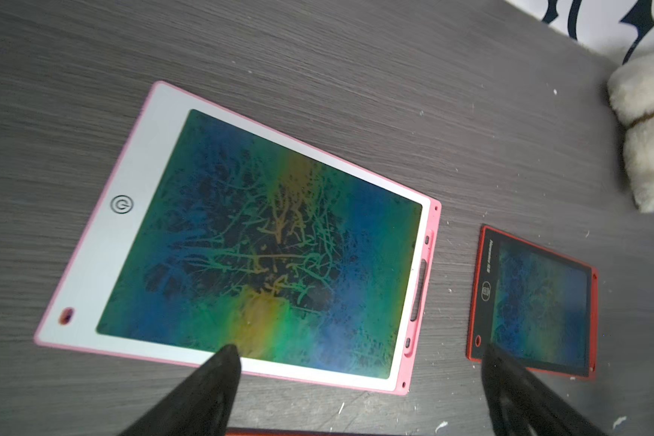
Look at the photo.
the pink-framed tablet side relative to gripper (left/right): left
